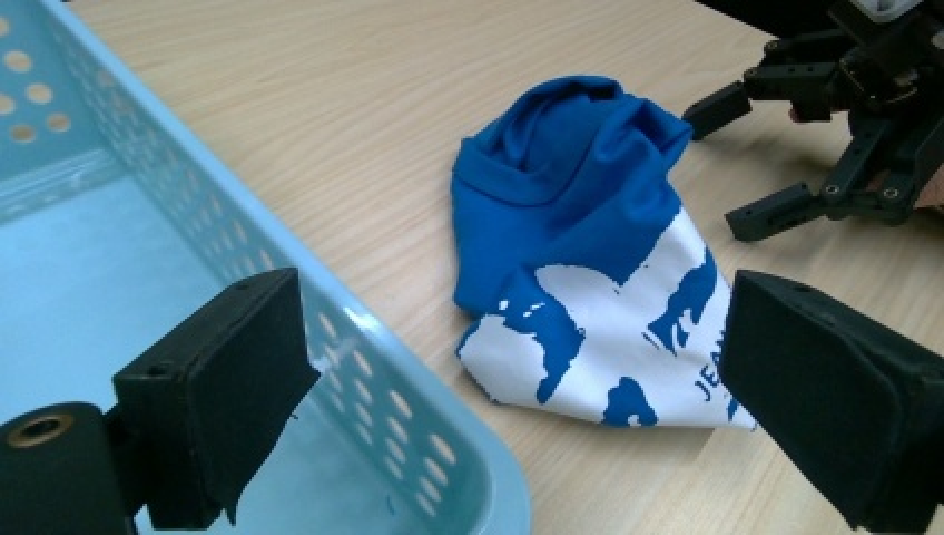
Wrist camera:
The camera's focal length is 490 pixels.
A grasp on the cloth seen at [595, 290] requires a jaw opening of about 10cm.
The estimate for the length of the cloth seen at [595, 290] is 15cm.
